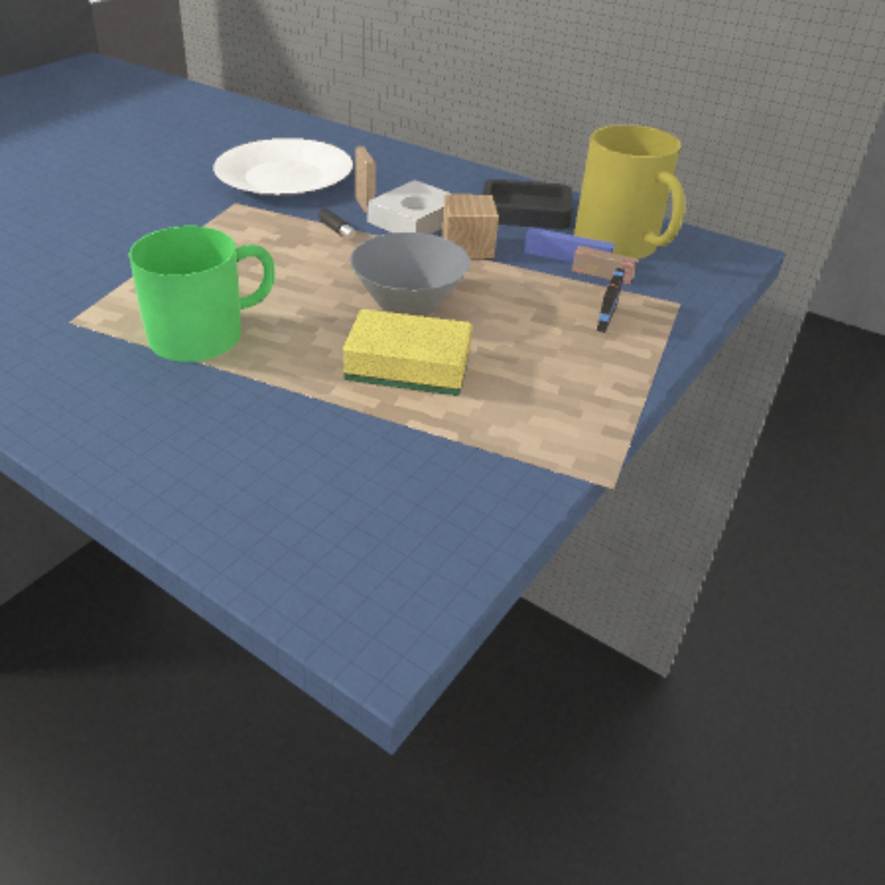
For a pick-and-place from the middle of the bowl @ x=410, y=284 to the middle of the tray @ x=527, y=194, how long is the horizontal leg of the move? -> around 8.9in
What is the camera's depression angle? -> around 40 deg
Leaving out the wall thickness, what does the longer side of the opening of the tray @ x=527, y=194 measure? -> around 3.0in
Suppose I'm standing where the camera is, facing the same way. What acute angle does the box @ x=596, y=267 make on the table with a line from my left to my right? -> around 23 deg
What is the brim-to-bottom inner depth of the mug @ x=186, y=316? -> around 2.9in
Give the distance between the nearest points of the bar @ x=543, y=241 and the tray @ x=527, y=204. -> around 1.8in
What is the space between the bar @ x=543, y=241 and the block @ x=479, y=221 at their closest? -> around 1.2in
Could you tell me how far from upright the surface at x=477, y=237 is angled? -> around 0 deg
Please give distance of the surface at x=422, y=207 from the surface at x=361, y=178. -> around 2.8in
